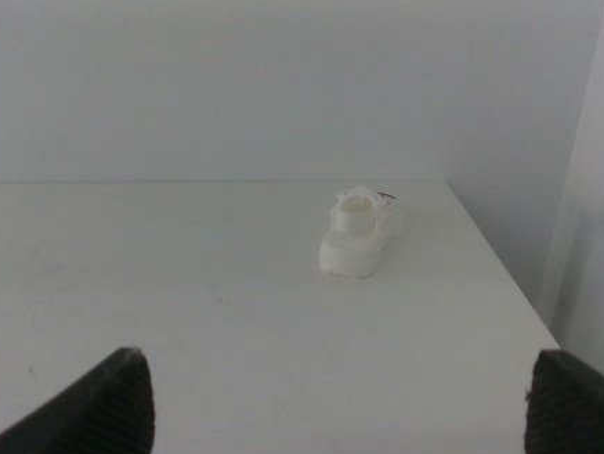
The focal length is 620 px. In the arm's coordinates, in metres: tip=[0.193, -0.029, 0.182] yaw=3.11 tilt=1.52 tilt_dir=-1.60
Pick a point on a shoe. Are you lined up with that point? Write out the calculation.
Shoe: pixel (368, 218)
Where the gripper would land if it went straight down: below the picture
Gap right in the picture: about 0.040 m
Gap up in the picture: about 0.360 m
Picture right, in the arm's axes = (cos(yaw), sin(yaw)) = (cos(3.11), sin(3.11)) = (-1.000, 0.032)
Picture up, in the arm's axes = (-sin(yaw), cos(yaw)) = (-0.032, -1.000)
Move = gap right * picture right + gap up * picture up = 0.040 * (-1.000, 0.032) + 0.360 * (-0.032, -1.000) = (-0.052, -0.359) m
New position = tip + move = (0.193, -0.029) + (-0.052, -0.359) = (0.141, -0.388) m
Length of the move = sqrt((-0.052)^2 + (-0.359)^2) = 0.363 m
Lined up (within 0.02 m)? 0.363 >= 0.02, so no
